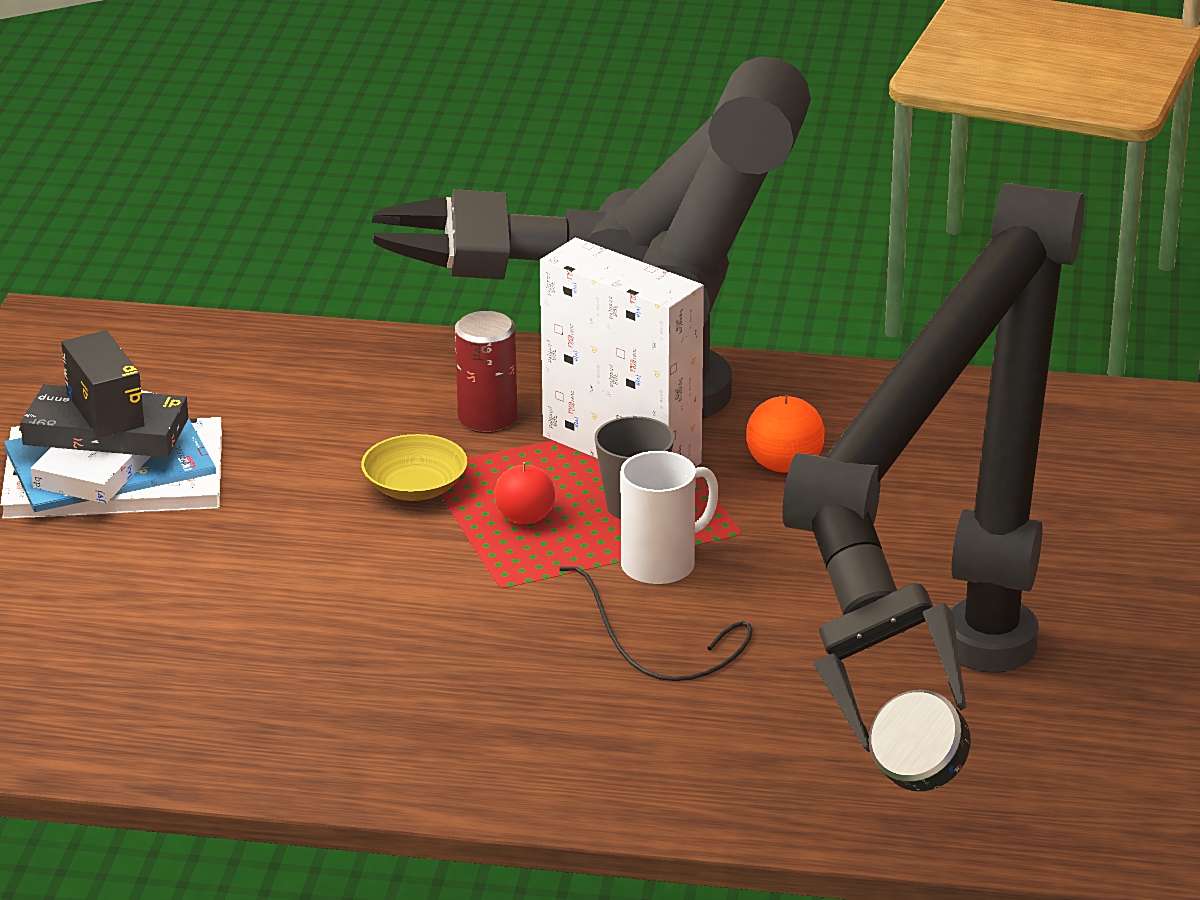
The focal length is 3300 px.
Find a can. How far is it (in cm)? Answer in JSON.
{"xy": [919, 740], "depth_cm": 286.8}
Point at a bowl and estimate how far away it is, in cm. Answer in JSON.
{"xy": [414, 466], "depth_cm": 356.6}
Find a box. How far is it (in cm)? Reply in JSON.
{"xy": [619, 347], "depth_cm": 348.9}
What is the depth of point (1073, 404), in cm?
367.7
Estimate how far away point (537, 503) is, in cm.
344.7
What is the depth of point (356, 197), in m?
5.940
